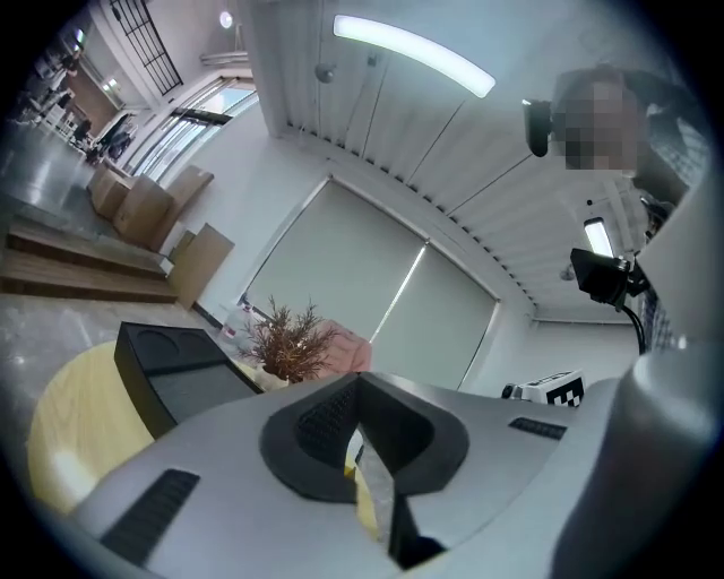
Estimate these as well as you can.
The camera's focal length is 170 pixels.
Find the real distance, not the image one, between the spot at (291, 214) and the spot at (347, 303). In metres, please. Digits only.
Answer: 1.36
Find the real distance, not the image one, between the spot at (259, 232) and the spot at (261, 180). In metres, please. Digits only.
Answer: 0.78
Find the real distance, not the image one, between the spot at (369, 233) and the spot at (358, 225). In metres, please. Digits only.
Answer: 0.19
